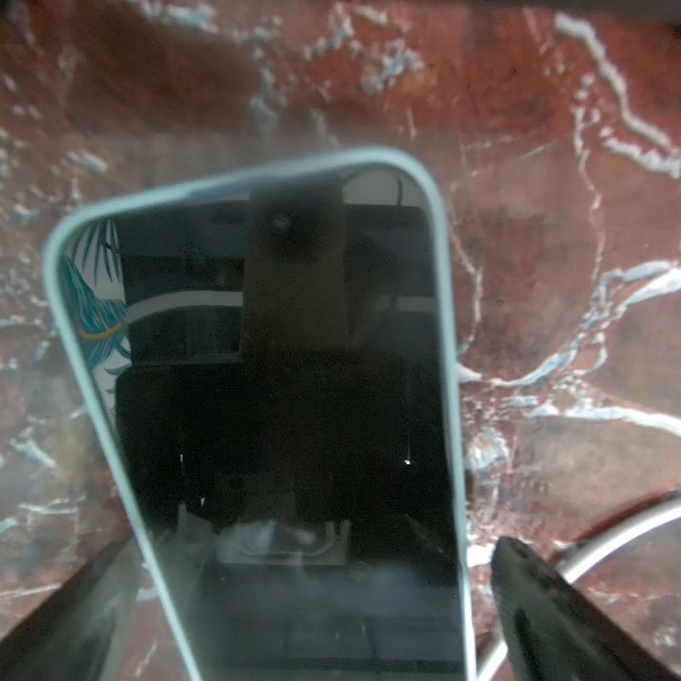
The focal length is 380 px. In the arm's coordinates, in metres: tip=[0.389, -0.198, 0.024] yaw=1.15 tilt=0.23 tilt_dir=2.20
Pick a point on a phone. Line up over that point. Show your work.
Phone: at (250, 294)
Spot straight below the gripper: (310, 539)
Offset right in the image ≈ -0.013 m
Offset up in the image ≈ 0.060 m
Image right, in the arm's axes = (cos(yaw), sin(yaw)) = (cos(1.15), sin(1.15)) = (0.408, 0.913)
Image up, in the arm's axes = (-sin(yaw), cos(yaw)) = (-0.913, 0.408)
Move = offset right × image right + offset up × image up = -0.013 × (0.408, 0.913) + 0.060 × (-0.913, 0.408) = (-0.060, 0.013) m
Goal = tip + move = (0.389, -0.198) + (-0.060, 0.013) = (0.329, -0.185) m
Length of the move = √((-0.060)² + 0.013²) = 0.061 m
Lined up already (within 0.02 m)? 0.061 ≥ 0.02, so no
